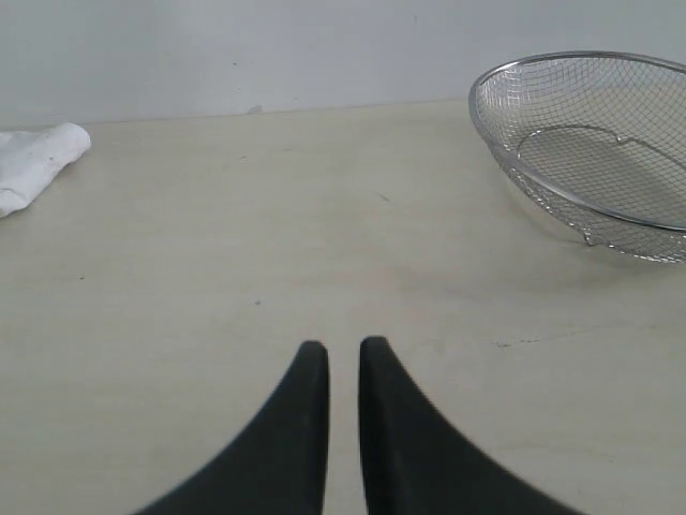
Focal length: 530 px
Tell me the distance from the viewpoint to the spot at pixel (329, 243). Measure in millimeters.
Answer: 450 millimeters
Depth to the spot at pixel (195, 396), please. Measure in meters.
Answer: 0.337 meters
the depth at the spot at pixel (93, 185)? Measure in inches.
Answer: 23.1 inches
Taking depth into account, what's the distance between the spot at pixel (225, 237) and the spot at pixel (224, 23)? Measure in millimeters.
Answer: 295 millimeters
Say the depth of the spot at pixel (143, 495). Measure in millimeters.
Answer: 288 millimeters
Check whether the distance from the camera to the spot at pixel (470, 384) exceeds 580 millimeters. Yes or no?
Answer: no
